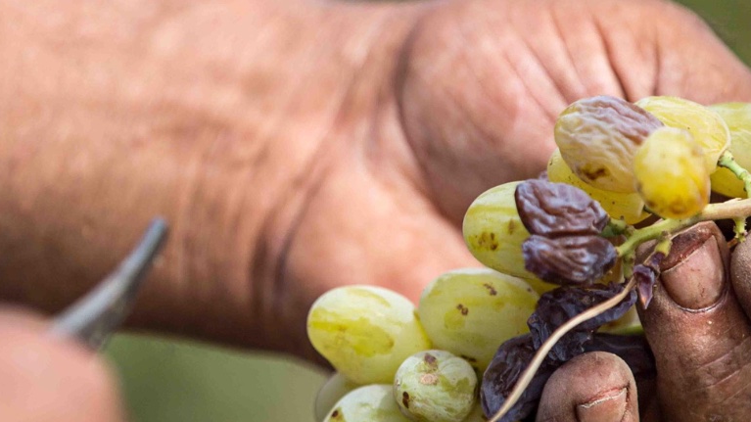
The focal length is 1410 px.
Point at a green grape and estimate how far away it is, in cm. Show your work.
Position in the image: (476, 312)
Opposite edges: (421, 321), (536, 303)
Apparent size = √((536 - 421)² + (321 - 303)²) = 116 px
Actual size ≈ 1.9 cm
Distance = focal length · actual size / apparent size = 1410 · 1.9 / 116 = 23.1 cm
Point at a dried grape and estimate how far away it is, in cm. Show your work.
Position in the image: (603, 140)
Opposite edges: (598, 187), (608, 97)
Apparent size = √((608 - 598)² + (187 - 97)²) = 91 px
Actual size ≈ 1.3 cm
Distance = focal length · actual size / apparent size = 1410 · 1.3 / 91 = 20.1 cm
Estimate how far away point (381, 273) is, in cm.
30.4
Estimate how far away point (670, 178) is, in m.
0.195
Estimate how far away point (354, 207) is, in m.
0.316
